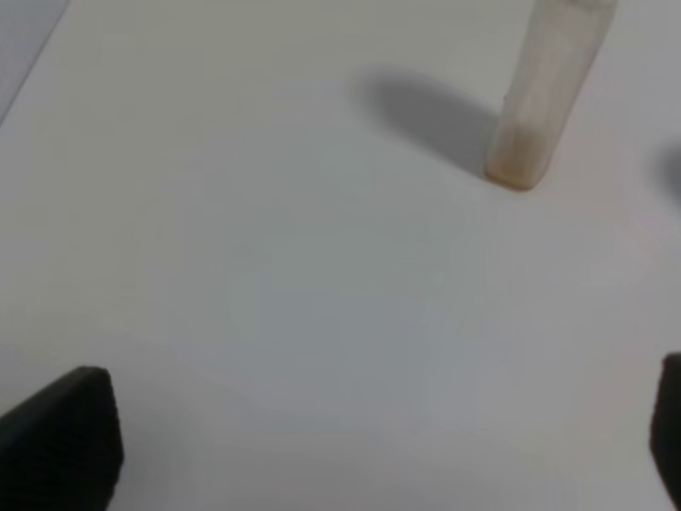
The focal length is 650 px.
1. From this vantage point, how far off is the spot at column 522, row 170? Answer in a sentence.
I'd estimate 439 millimetres.
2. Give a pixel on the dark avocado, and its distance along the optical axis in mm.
This image doesn't seem to have a dark avocado in it.
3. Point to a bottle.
column 544, row 92
